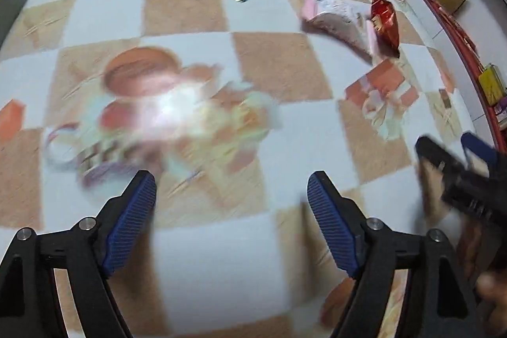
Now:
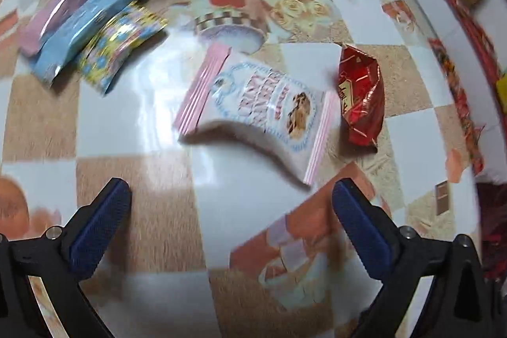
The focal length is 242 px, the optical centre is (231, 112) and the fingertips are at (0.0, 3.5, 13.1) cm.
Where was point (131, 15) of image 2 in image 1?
out of view
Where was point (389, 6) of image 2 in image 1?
out of view
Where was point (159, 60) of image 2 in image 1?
out of view
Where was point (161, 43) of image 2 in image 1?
out of view
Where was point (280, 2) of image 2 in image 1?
out of view
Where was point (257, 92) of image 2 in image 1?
[339, 7]
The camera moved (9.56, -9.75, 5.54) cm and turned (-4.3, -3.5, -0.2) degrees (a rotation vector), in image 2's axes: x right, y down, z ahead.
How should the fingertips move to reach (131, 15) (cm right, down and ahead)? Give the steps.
Match in image 1: out of view, so can't triangulate
Depth by eye ≈ 13.7 cm
Right of the camera ≈ -6.4 cm
Down from the camera ≈ -6.2 cm
Offset = (right, down, depth) - fingertips = (-6.4, -6.2, 13.7) - (0.0, 3.5, 13.1) = (-6.4, -9.7, 0.6) cm
Between the fingers? no
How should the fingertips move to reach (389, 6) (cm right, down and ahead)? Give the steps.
Match in image 1: out of view, so can't triangulate
Depth by eye ≈ 19.3 cm
Right of the camera ≈ 16.3 cm
Down from the camera ≈ -10.8 cm
Offset = (right, down, depth) - fingertips = (16.3, -10.8, 19.3) - (0.0, 3.5, 13.1) = (16.3, -14.3, 6.2) cm
Between the fingers? no
